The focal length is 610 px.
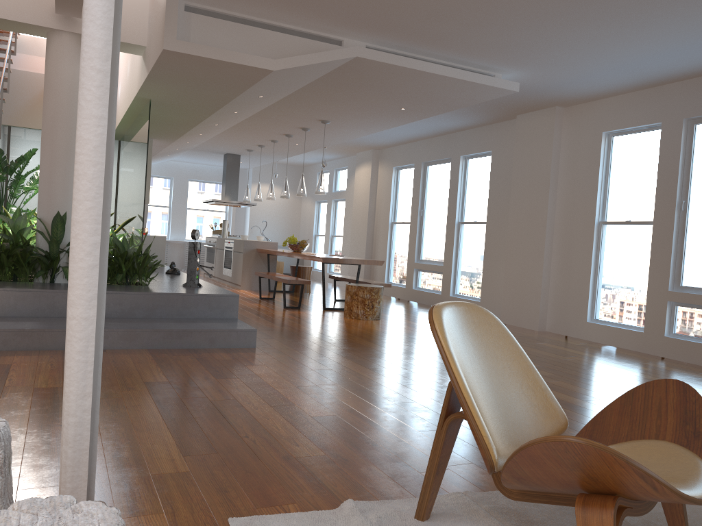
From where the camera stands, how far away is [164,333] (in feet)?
15.2

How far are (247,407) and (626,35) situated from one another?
4.10 meters

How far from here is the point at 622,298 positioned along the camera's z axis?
651 centimetres

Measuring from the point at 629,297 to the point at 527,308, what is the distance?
1347mm

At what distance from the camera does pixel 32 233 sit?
592 cm

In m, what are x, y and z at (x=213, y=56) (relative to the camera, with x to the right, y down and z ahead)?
(-1.07, -1.62, 4.75)

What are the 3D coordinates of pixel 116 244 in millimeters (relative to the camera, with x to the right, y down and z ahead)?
(-2191, -170, 5688)

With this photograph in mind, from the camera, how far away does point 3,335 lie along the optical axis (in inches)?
164

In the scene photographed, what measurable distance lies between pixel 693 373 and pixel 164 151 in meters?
8.79

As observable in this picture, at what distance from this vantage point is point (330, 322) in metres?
6.83

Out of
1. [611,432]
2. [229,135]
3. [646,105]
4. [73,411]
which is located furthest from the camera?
[229,135]

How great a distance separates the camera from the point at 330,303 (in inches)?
353

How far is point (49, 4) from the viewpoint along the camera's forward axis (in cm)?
522

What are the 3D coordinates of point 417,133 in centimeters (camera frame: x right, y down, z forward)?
(105, -205, 957)

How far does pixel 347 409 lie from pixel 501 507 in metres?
1.28

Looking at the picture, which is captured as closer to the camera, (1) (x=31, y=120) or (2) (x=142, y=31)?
(2) (x=142, y=31)

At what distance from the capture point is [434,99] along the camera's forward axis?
6.61 meters

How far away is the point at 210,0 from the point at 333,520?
4.11 metres

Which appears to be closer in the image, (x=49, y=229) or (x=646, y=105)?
(x=49, y=229)

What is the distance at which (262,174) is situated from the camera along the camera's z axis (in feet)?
48.0

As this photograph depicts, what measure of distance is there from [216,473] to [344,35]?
13.5ft

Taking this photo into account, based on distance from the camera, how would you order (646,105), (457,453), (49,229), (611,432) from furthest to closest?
(646,105)
(49,229)
(457,453)
(611,432)

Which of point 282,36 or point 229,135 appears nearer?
point 282,36
